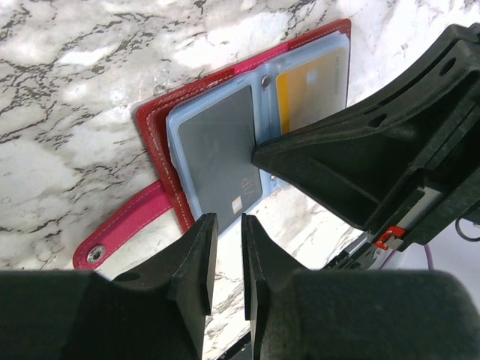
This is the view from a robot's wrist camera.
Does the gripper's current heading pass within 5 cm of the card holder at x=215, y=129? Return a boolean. true
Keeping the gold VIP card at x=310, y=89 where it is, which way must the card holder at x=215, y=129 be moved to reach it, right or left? right
